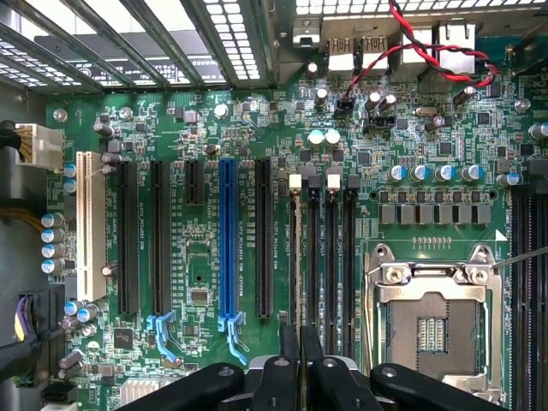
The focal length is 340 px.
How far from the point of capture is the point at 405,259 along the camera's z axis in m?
0.20

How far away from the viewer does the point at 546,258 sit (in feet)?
0.61

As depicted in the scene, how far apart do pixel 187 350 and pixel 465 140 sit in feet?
0.68

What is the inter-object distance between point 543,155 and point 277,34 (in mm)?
164

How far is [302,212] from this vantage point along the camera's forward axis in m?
0.20

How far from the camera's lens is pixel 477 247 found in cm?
19.2

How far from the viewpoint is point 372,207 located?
197 mm

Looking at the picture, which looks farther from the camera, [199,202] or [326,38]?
[199,202]

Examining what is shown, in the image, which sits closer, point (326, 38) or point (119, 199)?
point (326, 38)

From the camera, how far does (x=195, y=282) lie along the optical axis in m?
0.20

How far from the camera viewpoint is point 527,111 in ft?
0.62

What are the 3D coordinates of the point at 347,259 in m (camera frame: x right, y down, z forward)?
(0.043, 0.029, 0.196)

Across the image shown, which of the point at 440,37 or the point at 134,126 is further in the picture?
the point at 134,126

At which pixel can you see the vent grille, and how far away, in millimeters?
(215,35), 139 millimeters

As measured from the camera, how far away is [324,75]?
7.78 inches

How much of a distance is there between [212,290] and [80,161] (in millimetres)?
107

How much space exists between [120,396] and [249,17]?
0.22m

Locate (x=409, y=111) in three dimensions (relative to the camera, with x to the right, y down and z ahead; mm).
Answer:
(79, -57, 195)
